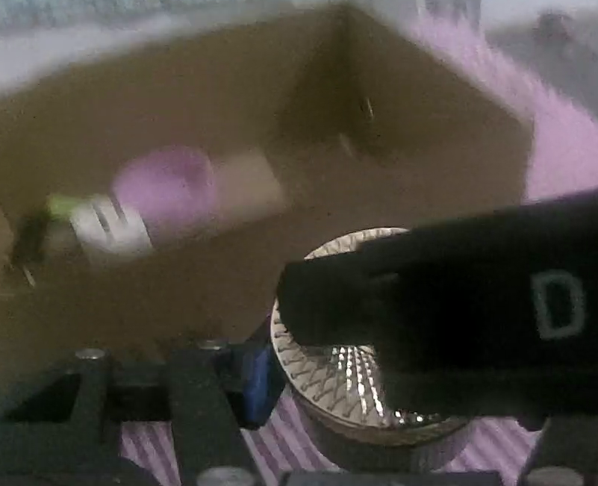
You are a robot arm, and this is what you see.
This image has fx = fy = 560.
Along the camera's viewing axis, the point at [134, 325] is 23.9 cm out.
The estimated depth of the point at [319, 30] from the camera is 39.8 cm.
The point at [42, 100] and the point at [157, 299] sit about 22.4 cm from each other.
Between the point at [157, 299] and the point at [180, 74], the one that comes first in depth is the point at [157, 299].
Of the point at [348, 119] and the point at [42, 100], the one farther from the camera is the point at [348, 119].
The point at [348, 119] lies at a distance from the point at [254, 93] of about 7.7 cm.
